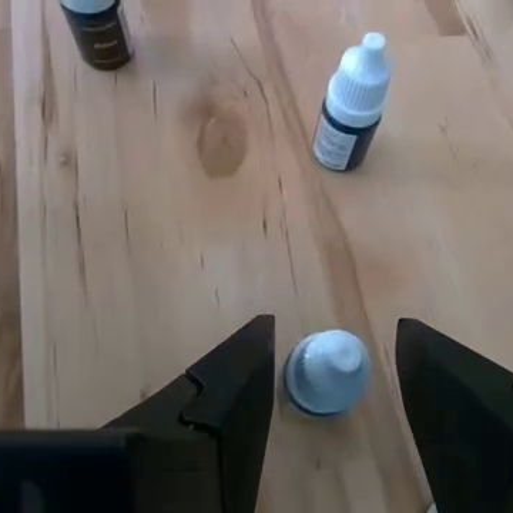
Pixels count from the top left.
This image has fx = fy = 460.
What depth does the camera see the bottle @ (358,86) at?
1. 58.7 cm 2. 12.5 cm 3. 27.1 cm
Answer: 2
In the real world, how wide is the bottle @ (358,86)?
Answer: 1.7 cm
